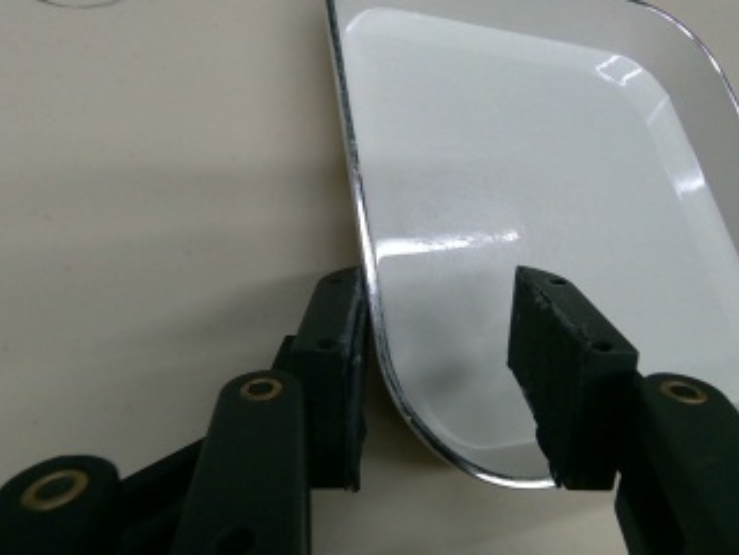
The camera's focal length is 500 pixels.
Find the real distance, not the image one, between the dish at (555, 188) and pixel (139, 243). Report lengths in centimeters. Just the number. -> 12.4
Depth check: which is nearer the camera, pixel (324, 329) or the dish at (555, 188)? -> pixel (324, 329)
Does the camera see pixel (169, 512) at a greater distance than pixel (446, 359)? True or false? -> False.
